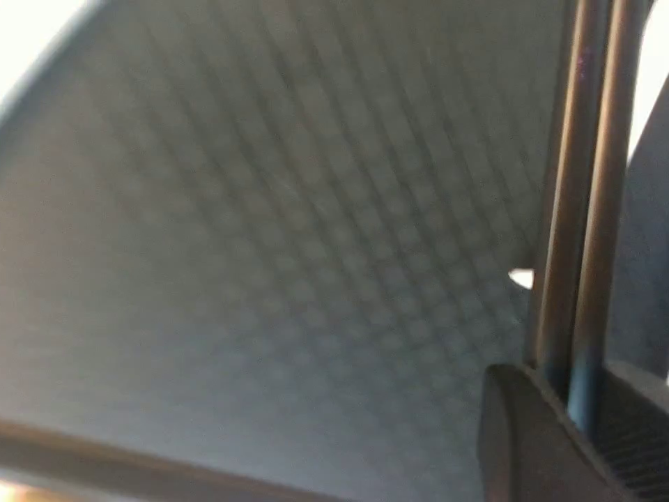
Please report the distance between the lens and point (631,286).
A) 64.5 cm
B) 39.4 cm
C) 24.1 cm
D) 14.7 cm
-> C
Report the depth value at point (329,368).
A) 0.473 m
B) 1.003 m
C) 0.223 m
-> C
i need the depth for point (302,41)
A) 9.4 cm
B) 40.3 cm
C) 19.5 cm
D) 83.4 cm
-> C
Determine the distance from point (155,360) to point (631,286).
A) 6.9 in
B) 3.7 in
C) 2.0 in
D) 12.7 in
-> A
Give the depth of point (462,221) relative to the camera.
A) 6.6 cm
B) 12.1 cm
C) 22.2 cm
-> C
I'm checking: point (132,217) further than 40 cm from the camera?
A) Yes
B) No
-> B
